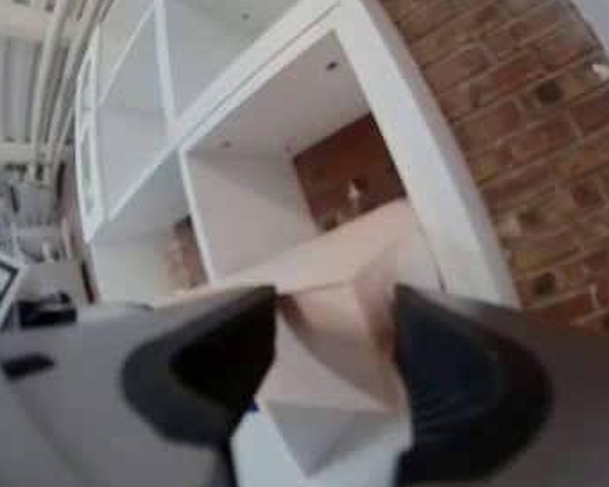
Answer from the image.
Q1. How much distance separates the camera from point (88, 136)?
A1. Estimated at 66.2 cm.

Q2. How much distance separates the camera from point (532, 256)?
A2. Estimated at 37.4 cm.

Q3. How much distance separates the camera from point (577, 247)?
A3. Estimated at 32.7 cm.

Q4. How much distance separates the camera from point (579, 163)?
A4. Estimated at 29.2 cm.

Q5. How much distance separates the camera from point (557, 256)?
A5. Estimated at 34.9 cm.

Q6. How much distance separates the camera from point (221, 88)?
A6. Estimated at 26.4 cm.

